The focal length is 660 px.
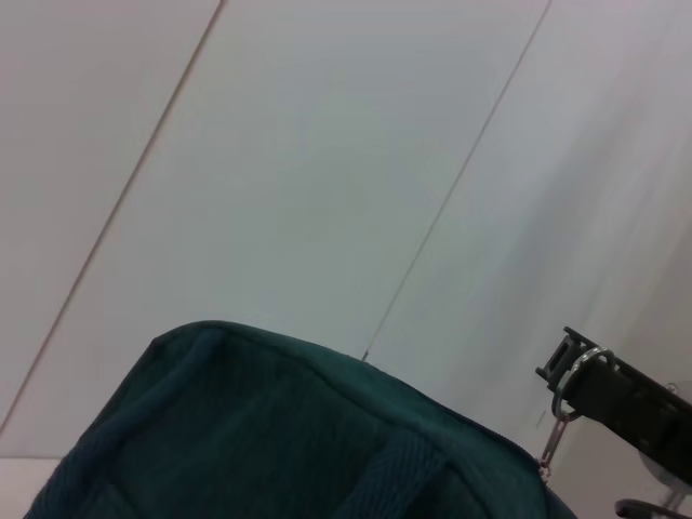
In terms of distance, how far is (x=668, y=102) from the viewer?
1.131 m

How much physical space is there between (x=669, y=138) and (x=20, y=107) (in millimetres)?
1157

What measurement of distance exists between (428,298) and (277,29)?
40.4 cm

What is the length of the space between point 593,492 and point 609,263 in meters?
0.619

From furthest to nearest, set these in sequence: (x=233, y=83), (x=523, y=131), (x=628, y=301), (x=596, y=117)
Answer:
(x=628, y=301) → (x=596, y=117) → (x=523, y=131) → (x=233, y=83)

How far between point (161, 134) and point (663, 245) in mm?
1333

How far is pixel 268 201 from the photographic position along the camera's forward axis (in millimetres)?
529

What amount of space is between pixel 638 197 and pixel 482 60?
67.6cm

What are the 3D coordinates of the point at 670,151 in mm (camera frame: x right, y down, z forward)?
(618, -205, 1242)

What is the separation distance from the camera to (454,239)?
0.773 m

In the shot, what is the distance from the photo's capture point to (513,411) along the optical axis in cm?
116.3

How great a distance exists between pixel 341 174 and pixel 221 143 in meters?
0.138

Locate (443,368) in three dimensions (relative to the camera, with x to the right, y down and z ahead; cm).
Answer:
(14.0, 14.4, 88.9)

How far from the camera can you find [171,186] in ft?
1.501

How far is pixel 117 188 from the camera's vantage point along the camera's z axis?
16.83 inches

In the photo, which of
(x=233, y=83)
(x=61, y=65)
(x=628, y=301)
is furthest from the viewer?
(x=628, y=301)

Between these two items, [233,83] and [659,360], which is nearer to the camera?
[233,83]

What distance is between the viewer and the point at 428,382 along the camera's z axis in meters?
0.873

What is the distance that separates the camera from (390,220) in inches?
26.11

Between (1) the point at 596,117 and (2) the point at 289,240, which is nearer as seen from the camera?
(2) the point at 289,240

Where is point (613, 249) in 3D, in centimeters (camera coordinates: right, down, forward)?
(50.3, -2.2, 122.1)

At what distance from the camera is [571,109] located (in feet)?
2.846

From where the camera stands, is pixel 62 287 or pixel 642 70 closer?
pixel 62 287
